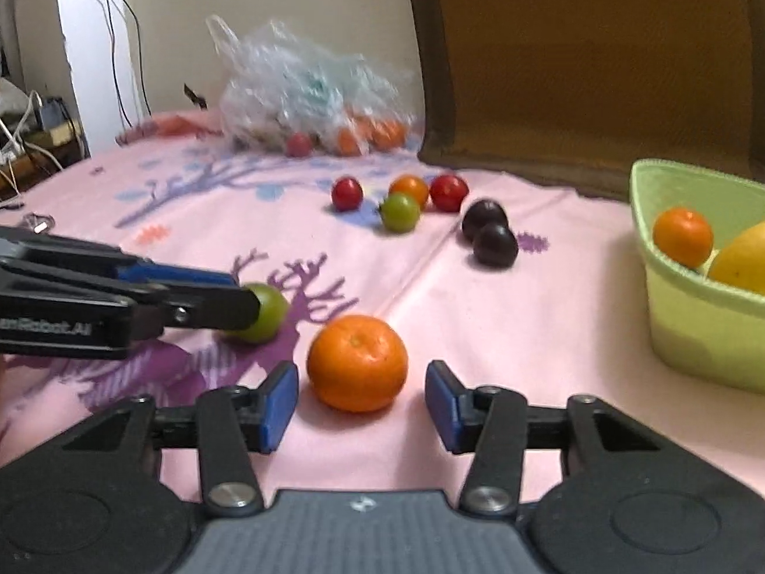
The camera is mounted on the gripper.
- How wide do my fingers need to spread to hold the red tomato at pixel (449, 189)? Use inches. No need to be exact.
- 1 in
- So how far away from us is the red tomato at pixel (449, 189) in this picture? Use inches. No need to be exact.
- 12 in
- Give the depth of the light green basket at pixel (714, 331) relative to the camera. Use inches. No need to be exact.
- 5 in
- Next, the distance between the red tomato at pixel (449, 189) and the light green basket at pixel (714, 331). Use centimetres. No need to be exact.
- 21 cm
